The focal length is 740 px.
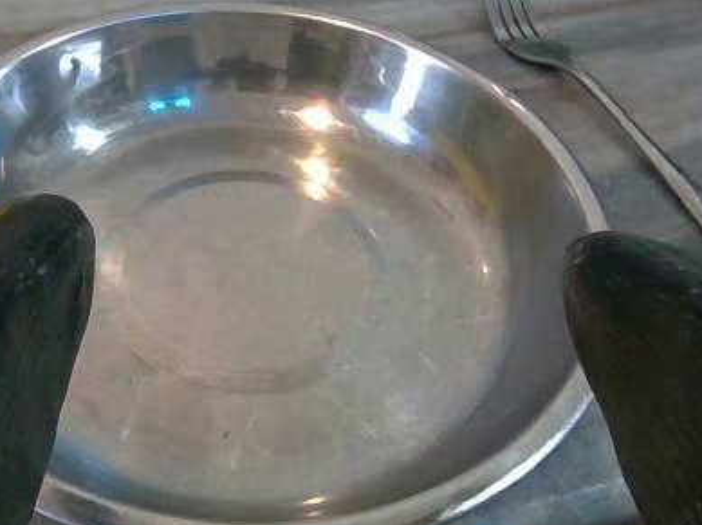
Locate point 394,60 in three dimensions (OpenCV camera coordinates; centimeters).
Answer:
(1.3, -6.1, 21.8)

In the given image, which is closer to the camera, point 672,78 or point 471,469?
point 471,469

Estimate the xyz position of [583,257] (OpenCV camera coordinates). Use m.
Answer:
(0.030, -0.001, 0.098)

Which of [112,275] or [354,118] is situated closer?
[112,275]

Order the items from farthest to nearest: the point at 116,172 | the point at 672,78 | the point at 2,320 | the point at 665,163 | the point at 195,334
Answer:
the point at 672,78, the point at 665,163, the point at 116,172, the point at 195,334, the point at 2,320

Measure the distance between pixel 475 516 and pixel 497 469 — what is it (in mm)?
37

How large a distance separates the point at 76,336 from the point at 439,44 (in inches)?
8.67

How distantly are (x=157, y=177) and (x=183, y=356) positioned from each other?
0.06 m

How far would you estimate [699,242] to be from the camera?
0.23m

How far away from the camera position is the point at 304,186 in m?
0.21

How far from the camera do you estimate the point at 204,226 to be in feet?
0.65

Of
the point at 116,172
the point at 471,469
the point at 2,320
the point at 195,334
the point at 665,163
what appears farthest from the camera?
the point at 665,163

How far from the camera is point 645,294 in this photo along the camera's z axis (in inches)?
3.35

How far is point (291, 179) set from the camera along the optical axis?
0.21 m

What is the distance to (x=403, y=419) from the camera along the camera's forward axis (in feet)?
0.55

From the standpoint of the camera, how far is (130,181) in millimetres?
201

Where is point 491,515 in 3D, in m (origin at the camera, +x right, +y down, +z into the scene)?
(0.030, 0.054, 0.167)

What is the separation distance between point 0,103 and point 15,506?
0.453 feet

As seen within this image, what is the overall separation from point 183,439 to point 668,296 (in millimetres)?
109

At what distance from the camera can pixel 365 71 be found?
0.723 ft

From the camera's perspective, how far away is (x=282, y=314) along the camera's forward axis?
185 millimetres

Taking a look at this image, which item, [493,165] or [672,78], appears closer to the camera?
[493,165]

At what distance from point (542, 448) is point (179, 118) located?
0.14m
